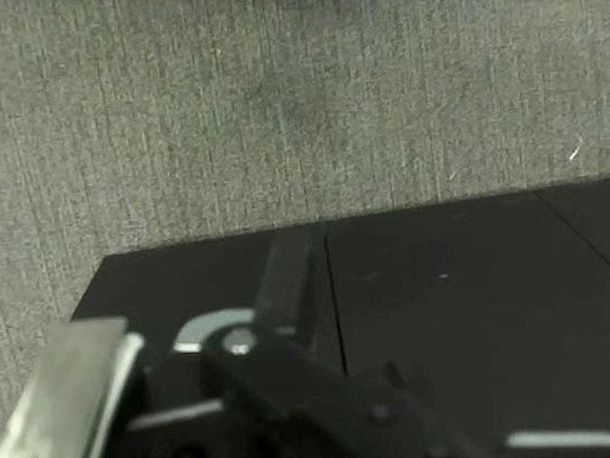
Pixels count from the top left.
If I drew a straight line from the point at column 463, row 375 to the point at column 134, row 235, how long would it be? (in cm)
70.3 centimeters
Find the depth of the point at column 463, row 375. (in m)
0.738 meters
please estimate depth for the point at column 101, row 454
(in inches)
3.8 inches
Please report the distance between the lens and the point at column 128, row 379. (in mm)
108 millimeters
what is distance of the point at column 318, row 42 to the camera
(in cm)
119.7 centimeters
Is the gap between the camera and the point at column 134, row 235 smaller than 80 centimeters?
no
